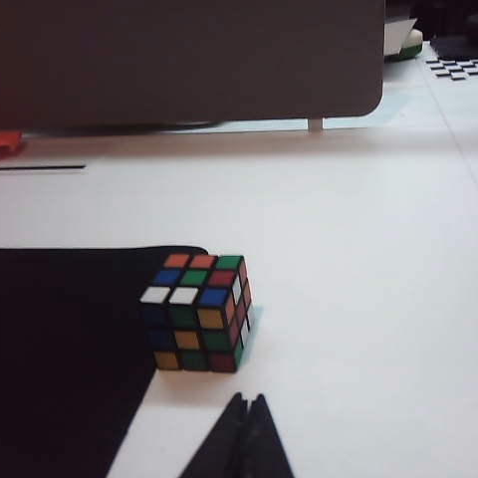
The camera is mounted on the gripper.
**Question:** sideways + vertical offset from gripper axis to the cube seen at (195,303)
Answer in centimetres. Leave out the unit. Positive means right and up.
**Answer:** -5.5, -10.0

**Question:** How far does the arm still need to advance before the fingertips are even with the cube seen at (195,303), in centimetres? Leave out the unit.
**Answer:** 15.5

